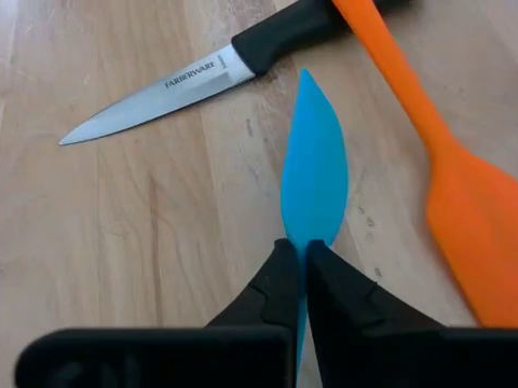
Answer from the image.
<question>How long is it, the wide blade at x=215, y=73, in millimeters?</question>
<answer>My estimate is 63 mm.</answer>
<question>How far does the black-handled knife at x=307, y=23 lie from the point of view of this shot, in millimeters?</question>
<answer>Depth: 121 mm.</answer>
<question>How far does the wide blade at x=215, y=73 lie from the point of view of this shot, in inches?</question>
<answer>4.8 in or so.</answer>
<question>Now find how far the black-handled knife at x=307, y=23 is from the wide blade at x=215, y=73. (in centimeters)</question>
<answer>3.7 cm</answer>
